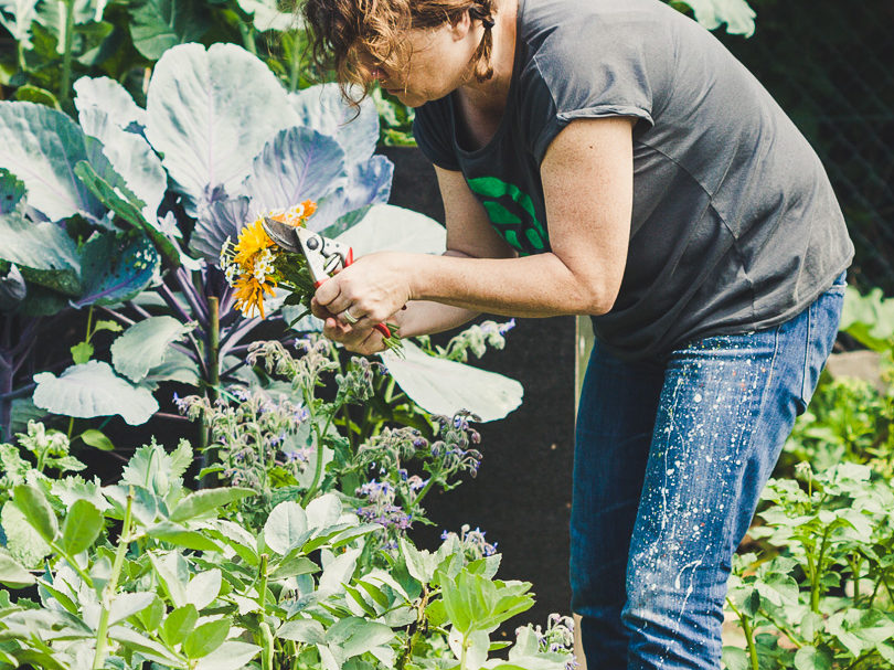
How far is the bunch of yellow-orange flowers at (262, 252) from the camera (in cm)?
350.4
